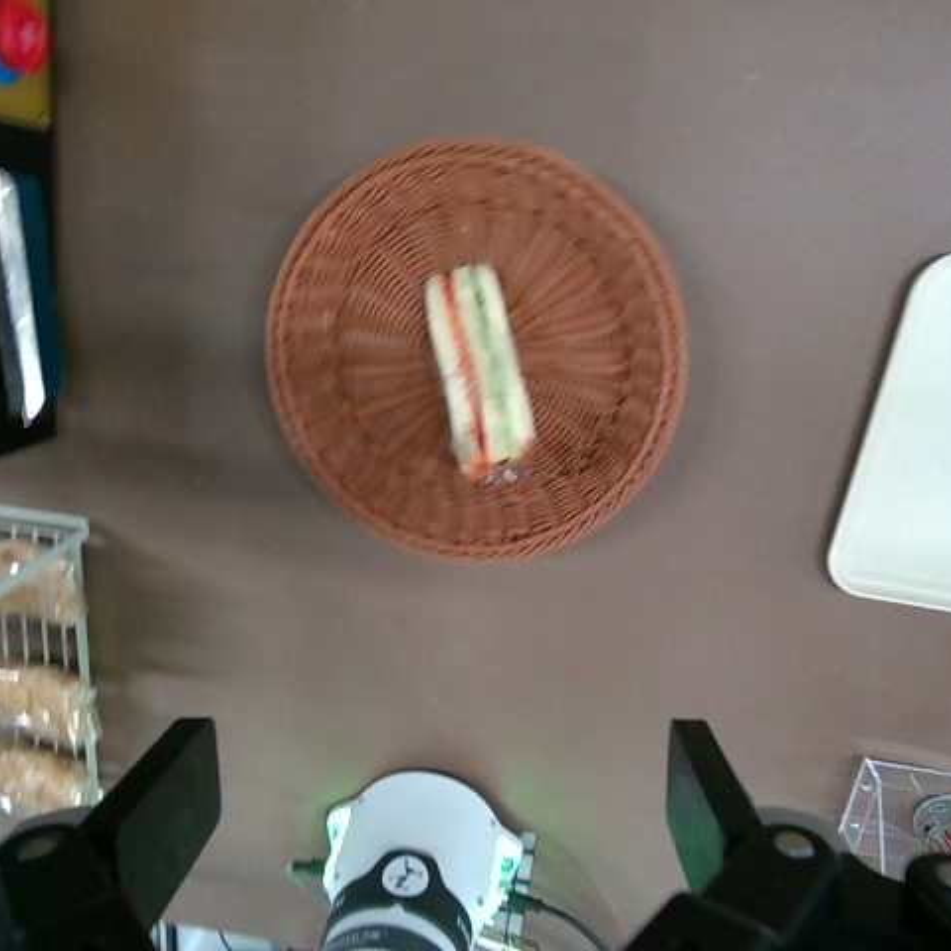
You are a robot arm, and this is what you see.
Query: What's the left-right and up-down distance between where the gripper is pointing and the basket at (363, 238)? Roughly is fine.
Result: That's 3 in to the left and 6 in up.
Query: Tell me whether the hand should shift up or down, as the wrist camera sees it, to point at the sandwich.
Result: Up, in the image.
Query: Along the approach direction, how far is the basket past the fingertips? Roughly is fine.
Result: Roughly 16 in.
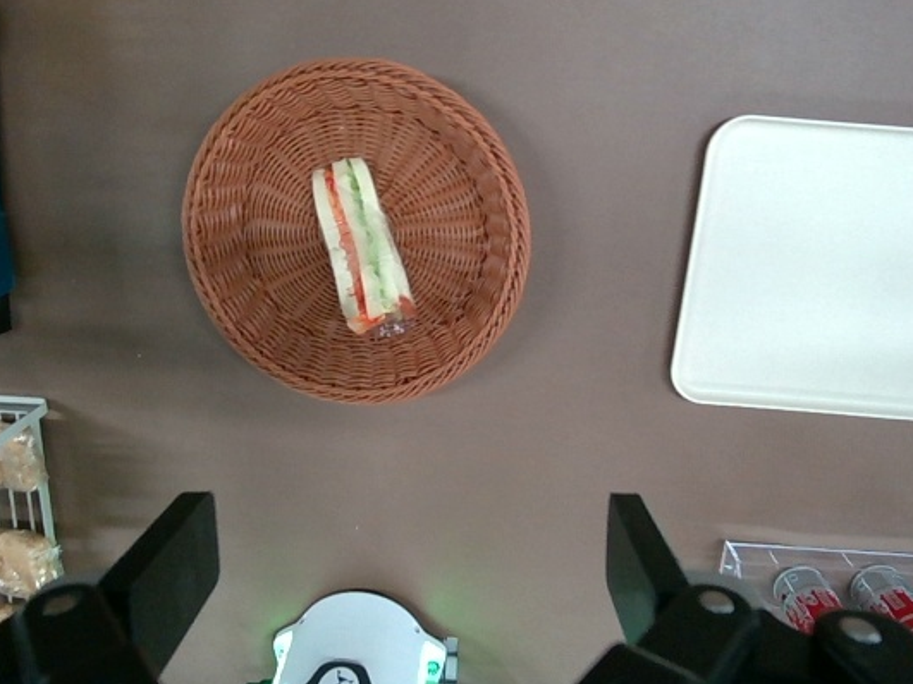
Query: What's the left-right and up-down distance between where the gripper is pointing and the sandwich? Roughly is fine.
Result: That's 3 in to the left and 1 in up.
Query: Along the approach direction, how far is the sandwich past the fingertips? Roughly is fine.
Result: Roughly 14 in.
